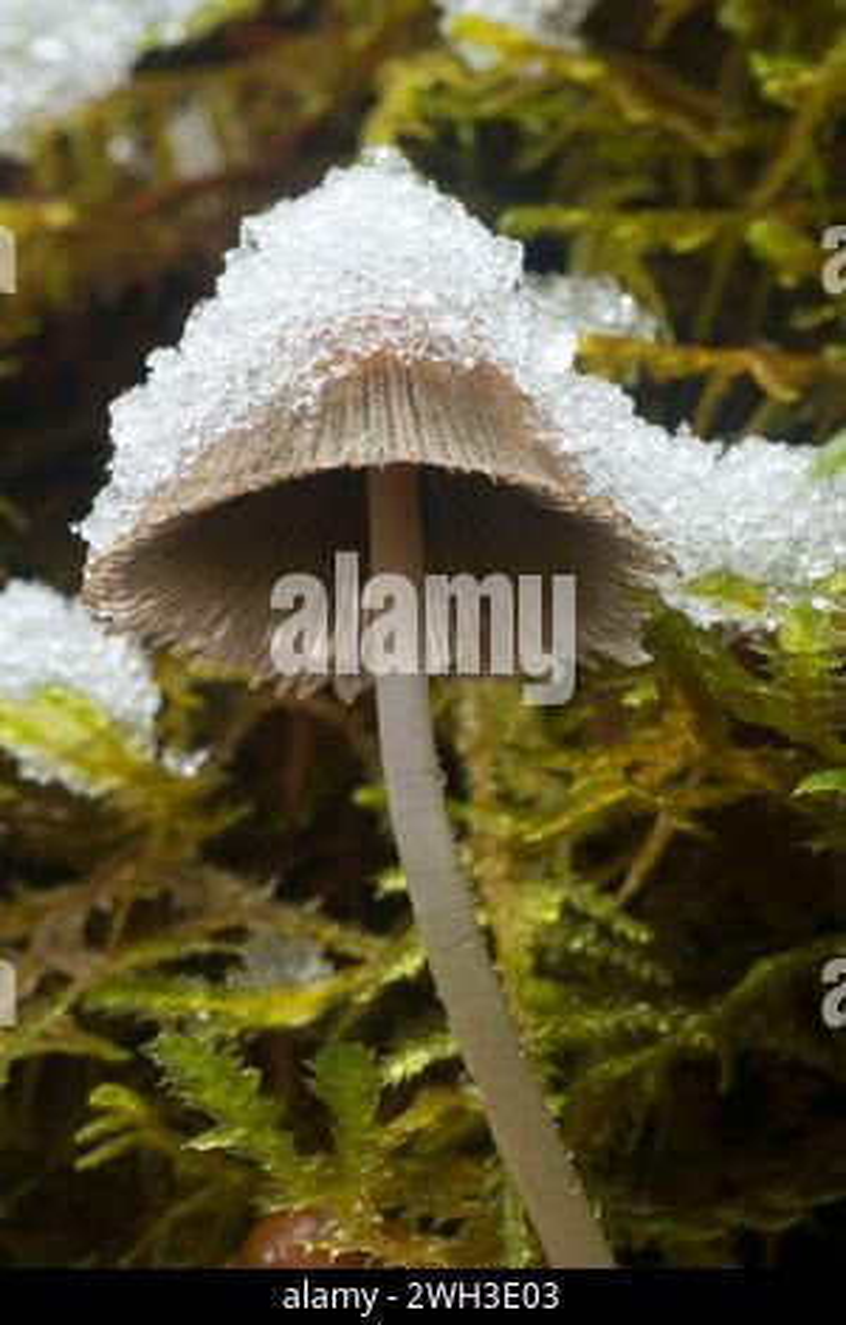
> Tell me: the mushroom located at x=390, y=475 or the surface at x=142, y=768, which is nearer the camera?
the mushroom located at x=390, y=475
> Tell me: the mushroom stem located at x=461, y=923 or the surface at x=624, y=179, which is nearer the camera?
the mushroom stem located at x=461, y=923
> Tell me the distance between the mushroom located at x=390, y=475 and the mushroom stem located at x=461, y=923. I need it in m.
about 0.020 meters
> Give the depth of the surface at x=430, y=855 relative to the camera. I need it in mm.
about 103 millimeters
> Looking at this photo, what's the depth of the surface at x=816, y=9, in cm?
about 13.4 centimeters
